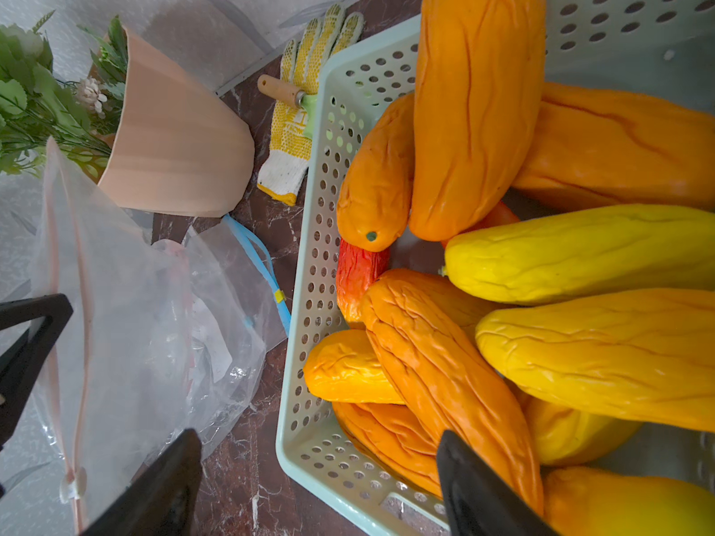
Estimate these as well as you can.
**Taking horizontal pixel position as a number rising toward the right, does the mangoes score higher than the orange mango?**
Yes

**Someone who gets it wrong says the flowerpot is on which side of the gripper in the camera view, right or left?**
Right

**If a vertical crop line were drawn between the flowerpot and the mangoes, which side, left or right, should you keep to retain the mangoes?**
Right

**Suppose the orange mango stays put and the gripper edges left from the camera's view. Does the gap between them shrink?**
No

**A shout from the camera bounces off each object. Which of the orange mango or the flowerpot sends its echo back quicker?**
The orange mango

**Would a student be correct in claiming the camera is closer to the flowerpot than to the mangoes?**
No

